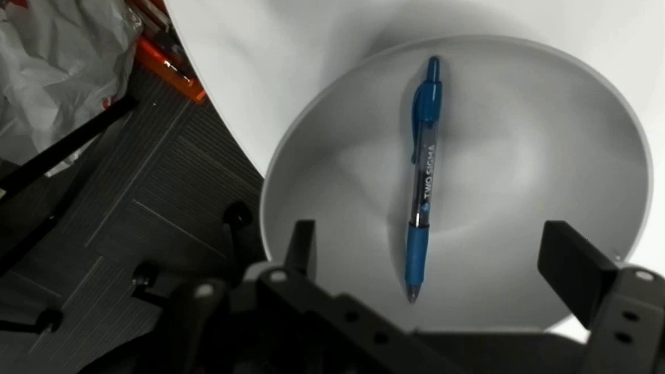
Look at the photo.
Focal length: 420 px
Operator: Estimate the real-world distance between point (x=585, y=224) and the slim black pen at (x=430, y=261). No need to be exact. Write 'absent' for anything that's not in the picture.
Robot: absent
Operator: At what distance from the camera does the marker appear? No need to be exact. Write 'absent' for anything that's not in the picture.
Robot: 0.24 m
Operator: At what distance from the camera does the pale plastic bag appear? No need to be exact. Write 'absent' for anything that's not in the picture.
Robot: 0.71 m
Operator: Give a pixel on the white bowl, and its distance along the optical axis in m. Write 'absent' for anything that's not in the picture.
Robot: (x=555, y=130), 0.22 m
